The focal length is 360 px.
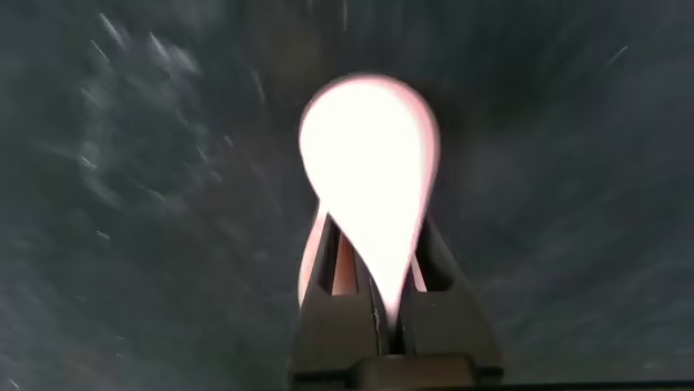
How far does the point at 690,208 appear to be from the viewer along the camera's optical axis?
0.161 m

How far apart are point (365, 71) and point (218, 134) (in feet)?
0.203

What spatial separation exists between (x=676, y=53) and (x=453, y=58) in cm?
8.3

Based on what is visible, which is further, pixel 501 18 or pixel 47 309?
pixel 47 309

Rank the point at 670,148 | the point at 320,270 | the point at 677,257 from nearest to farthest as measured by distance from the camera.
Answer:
1. the point at 320,270
2. the point at 670,148
3. the point at 677,257

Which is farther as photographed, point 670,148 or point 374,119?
point 670,148

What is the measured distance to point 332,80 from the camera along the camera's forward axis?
5.22 inches

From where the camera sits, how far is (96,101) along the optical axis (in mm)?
133

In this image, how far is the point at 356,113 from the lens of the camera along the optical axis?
104mm

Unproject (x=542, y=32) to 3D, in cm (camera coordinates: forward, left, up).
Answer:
(12.9, -7.0, 5.8)

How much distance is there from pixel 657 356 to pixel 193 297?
250mm

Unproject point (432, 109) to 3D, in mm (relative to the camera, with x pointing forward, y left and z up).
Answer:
(139, -33, 33)

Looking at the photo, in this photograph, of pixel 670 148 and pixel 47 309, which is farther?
pixel 47 309

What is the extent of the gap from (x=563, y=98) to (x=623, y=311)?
0.122m

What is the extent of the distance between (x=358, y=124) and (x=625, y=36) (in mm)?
108

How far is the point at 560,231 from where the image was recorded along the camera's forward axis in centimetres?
16.4

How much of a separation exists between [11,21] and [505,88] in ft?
0.583

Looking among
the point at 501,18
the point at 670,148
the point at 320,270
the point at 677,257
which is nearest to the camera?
the point at 320,270

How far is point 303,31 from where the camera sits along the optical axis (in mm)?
126

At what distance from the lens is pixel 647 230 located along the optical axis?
0.165m

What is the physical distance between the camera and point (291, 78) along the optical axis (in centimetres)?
13.2

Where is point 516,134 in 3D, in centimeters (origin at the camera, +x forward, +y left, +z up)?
(14.4, -6.8, 2.4)

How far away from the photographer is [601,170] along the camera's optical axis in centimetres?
15.2
